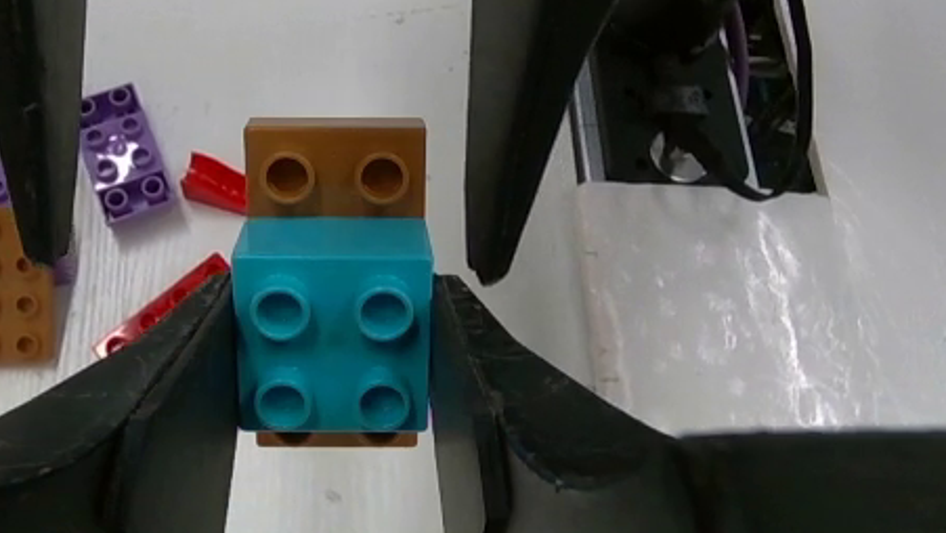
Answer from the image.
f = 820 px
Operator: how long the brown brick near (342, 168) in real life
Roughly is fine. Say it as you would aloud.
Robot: three centimetres
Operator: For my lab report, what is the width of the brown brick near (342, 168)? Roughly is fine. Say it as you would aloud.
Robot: two centimetres
